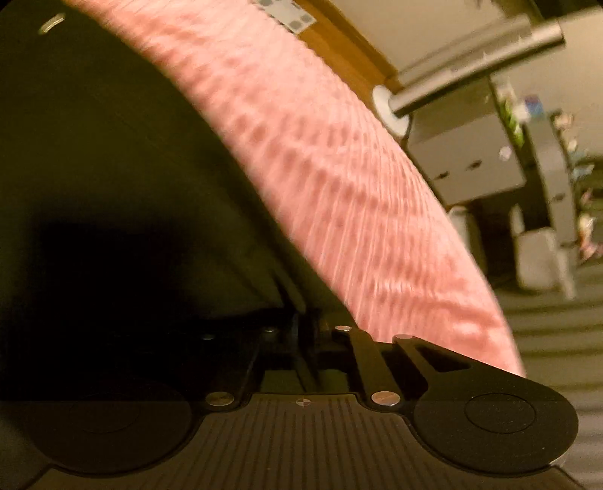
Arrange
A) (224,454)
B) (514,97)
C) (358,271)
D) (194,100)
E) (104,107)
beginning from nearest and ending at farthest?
(224,454) → (104,107) → (194,100) → (358,271) → (514,97)

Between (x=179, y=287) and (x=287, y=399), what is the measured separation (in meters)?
0.06

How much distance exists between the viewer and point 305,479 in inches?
1.48

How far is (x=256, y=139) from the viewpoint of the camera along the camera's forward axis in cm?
12.2

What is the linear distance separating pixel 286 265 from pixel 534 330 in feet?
5.68

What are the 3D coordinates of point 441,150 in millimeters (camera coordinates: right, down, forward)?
(674, -464, 1175)

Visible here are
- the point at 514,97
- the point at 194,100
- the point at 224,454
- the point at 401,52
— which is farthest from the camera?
the point at 401,52

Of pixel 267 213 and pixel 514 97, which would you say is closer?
pixel 267 213

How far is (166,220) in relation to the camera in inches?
3.89

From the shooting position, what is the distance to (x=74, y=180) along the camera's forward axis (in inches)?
3.04

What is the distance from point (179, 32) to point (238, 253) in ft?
0.39

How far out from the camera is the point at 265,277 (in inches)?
4.55

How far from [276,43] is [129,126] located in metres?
0.11

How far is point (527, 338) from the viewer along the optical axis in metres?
1.14

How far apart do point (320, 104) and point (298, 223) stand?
0.08 metres

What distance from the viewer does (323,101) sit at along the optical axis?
0.516 feet

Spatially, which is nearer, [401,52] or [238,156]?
[238,156]

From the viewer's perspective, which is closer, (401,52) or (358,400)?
(358,400)

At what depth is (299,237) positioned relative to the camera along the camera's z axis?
126mm

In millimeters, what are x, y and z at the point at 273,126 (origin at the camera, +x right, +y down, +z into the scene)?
(-14, -59, 129)

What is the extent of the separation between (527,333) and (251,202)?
1.75m

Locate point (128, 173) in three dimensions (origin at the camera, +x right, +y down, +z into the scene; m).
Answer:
(-0.066, -0.028, 0.090)

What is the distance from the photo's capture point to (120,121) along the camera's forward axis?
0.09 m
